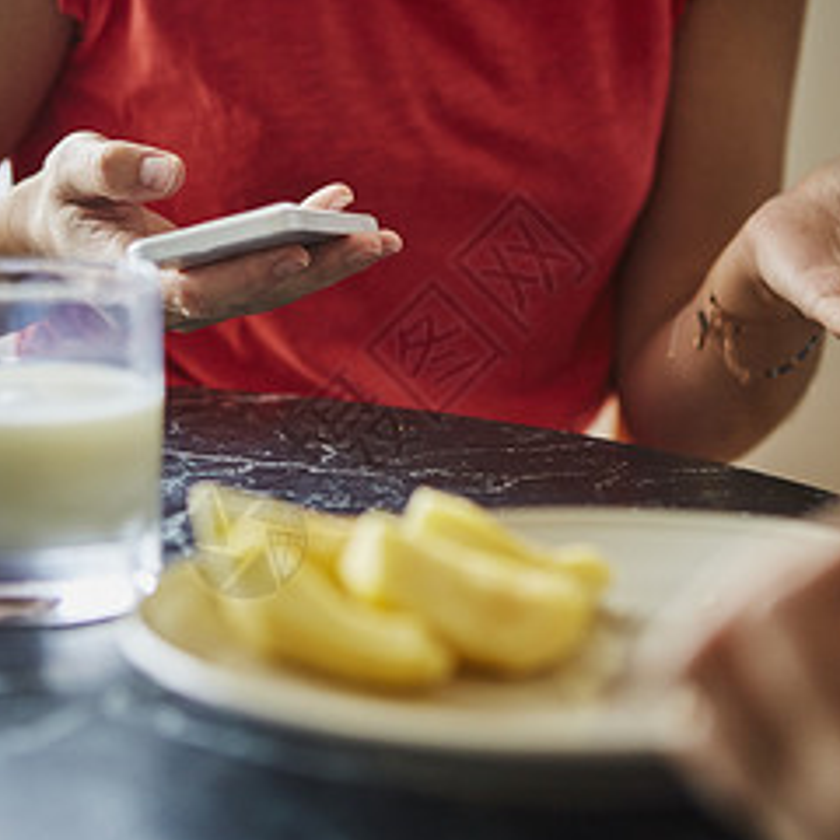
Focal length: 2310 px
Query: How far away does the surface at (110, 558) sit from the point where this was shot, in inches?
Result: About 25.0 inches.
Query: Estimate the distance between the camera and the surface at (351, 747). Answer in inches.
Result: About 19.6 inches.
Query: Which is the far one, the glass of milk located at (22, 435) or the white plate located at (530, 705)?
Result: The glass of milk.
Query: Are the camera and the smartphone located at (250, 232) more than 13 inches apart? True or false?
Result: True.
Query: Would you say the surface at (530, 64) sits under 110 inches away from the camera? True or false?
Result: True.
Query: From where this photo was taken, how far away is the surface at (439, 113), in inches?
Result: About 48.2 inches.
Query: How far off is the surface at (530, 64) from the white plate located at (530, 705), in inches?
Result: About 29.3 inches.
Query: Next, the distance between the smartphone located at (250, 232) and the glass of milk located at (22, 435). Answer in inches.
Result: About 8.8 inches.
